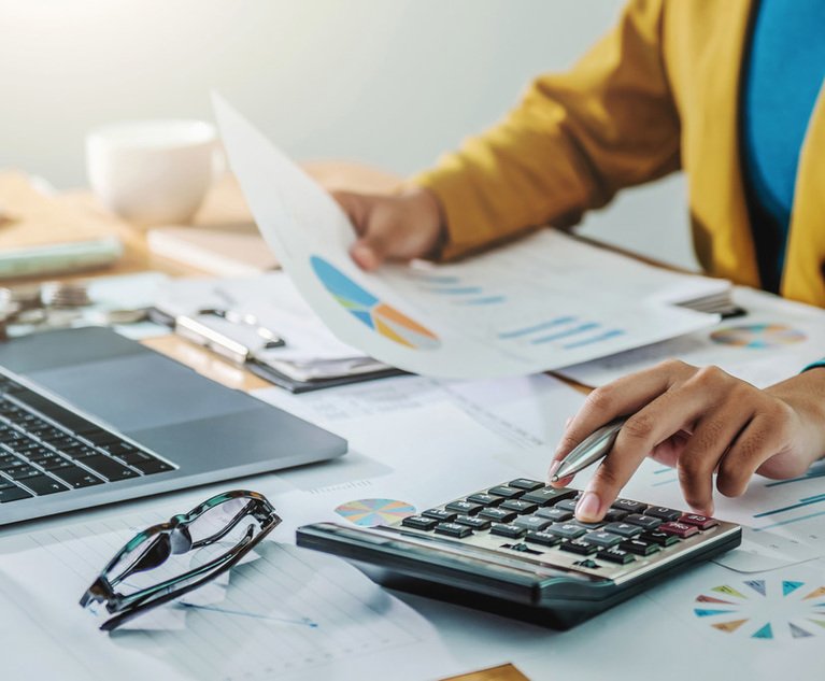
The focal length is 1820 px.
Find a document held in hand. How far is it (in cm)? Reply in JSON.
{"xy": [459, 298], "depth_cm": 119.1}
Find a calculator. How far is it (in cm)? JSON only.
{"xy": [529, 552], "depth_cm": 77.3}
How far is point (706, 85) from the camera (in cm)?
133.1
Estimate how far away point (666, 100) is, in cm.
143.0
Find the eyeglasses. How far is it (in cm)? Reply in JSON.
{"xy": [182, 542], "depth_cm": 79.4}
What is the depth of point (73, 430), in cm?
92.7
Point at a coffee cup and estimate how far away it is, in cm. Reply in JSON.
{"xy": [153, 168], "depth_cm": 143.0}
